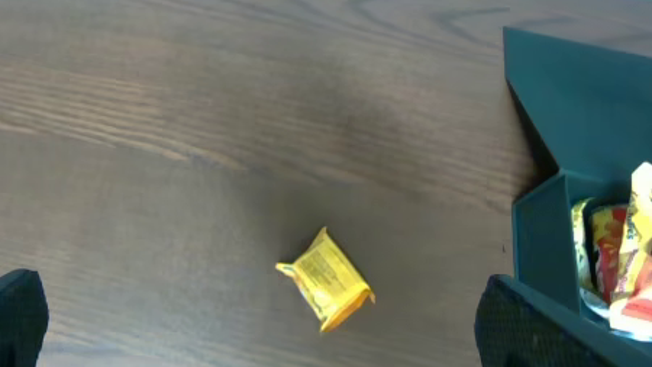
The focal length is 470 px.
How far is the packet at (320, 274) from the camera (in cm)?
38.2
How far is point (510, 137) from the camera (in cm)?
51.1
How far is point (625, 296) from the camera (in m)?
0.358
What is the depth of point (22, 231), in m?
0.434
